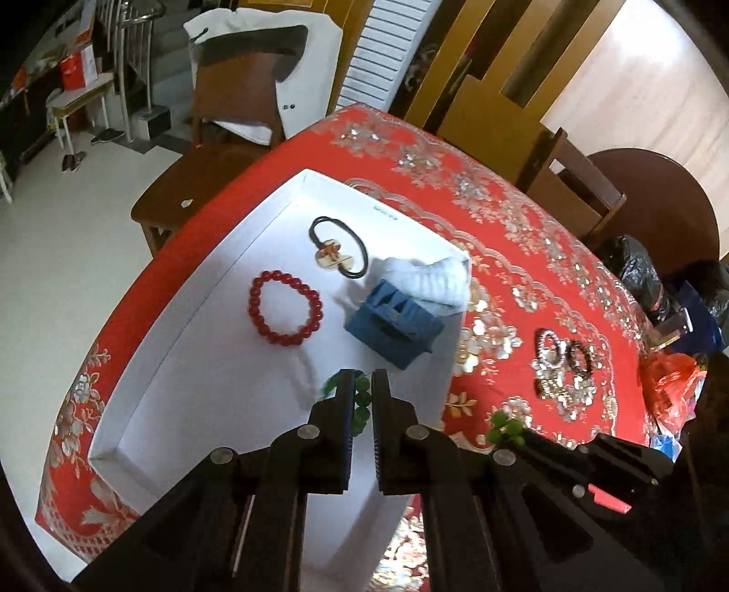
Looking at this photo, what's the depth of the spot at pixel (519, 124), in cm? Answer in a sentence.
The spot at pixel (519, 124) sits 69.1 cm from the camera.

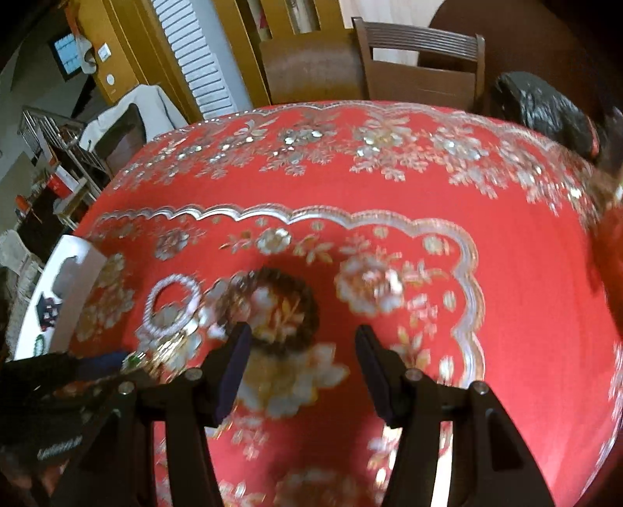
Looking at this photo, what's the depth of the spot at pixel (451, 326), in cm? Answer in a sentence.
The spot at pixel (451, 326) sits 13.0 cm from the camera.

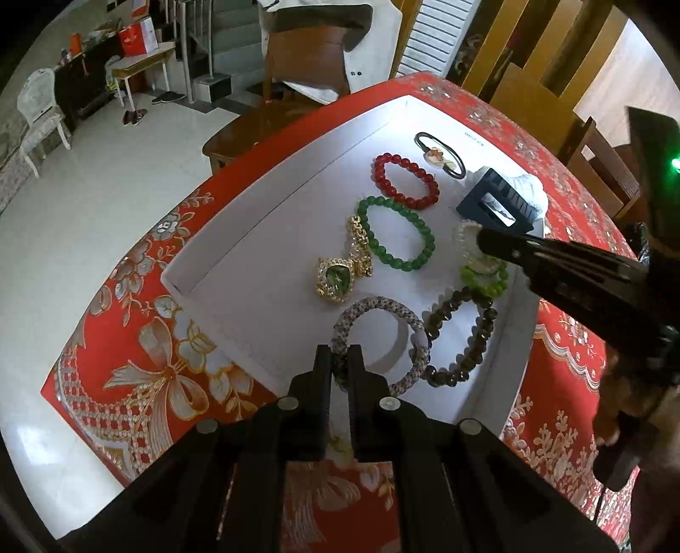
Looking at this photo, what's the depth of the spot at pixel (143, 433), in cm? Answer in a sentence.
The spot at pixel (143, 433) sits 10.6 cm from the camera.

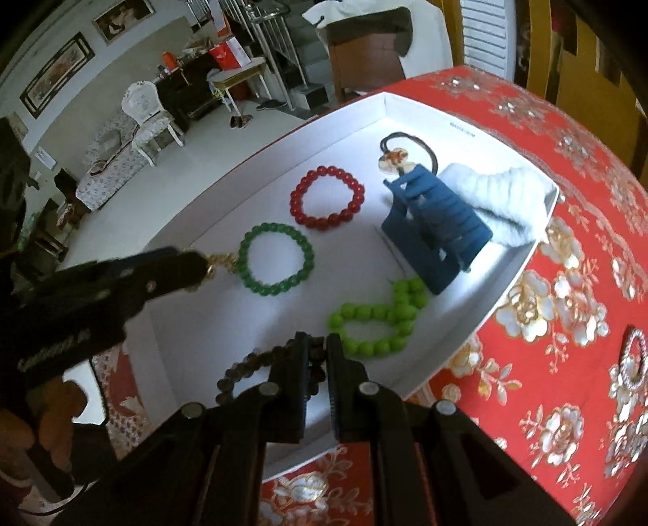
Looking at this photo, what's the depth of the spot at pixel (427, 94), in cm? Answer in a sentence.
The spot at pixel (427, 94) sits 25.4 cm from the camera.

